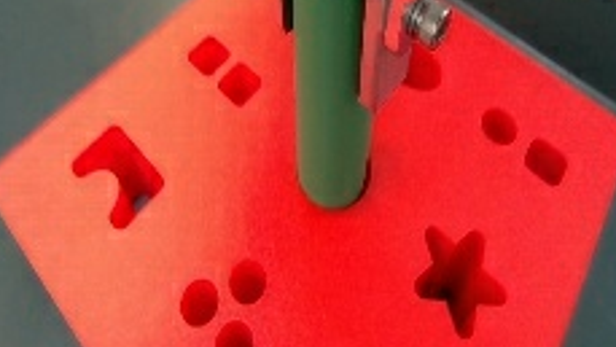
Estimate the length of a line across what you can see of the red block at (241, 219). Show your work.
Real size ≈ 25.1 cm
Edges: (19, 145), (565, 327)
Size in the image = √((565 − 19)² + (327 − 145)²) = 576 px
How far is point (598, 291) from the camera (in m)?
0.227
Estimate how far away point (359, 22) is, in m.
0.124
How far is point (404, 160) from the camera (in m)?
0.202
